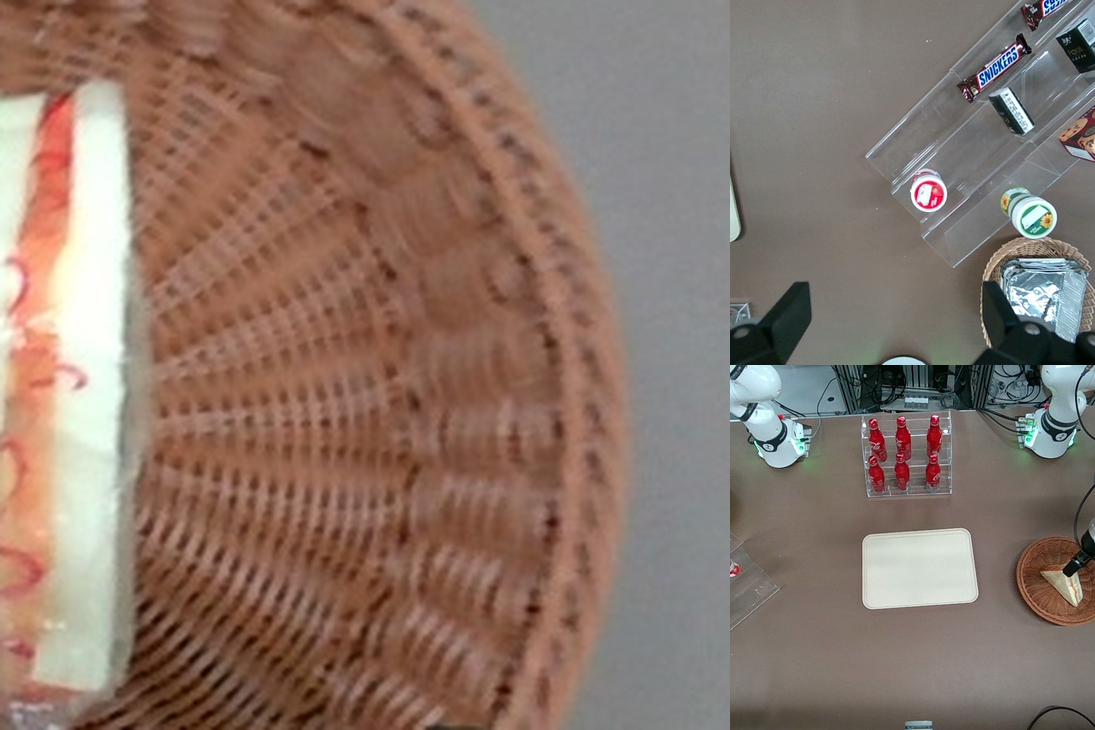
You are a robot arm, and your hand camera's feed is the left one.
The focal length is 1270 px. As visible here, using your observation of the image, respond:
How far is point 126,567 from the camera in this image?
0.237m

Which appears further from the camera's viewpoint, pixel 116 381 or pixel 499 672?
pixel 499 672

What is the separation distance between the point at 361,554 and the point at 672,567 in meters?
0.093

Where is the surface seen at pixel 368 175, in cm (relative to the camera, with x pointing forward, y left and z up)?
(31.9, 0.0, 4.7)

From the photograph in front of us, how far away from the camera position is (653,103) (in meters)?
0.358

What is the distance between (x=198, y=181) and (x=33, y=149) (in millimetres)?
51

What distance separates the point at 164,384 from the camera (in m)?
0.312

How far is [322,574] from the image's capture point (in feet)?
1.096

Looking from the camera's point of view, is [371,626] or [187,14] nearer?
[187,14]

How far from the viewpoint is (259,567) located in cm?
32.8

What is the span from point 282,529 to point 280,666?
0.037m

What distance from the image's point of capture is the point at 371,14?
0.280 meters

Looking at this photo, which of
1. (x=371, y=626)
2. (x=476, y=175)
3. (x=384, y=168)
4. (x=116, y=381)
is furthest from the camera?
(x=371, y=626)

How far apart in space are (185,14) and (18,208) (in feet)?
0.234

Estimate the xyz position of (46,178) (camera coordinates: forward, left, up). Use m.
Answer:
(0.268, 0.069, 0.041)

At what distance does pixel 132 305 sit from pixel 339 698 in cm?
12.8

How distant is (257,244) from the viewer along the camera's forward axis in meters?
0.318

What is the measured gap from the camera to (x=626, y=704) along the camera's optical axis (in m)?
0.375

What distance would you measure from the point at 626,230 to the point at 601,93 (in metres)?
0.038

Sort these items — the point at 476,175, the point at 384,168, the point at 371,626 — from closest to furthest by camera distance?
the point at 476,175
the point at 384,168
the point at 371,626

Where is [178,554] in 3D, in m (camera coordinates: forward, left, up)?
(0.322, 0.048, -0.048)

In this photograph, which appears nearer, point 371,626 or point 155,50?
point 155,50

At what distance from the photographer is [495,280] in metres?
0.304
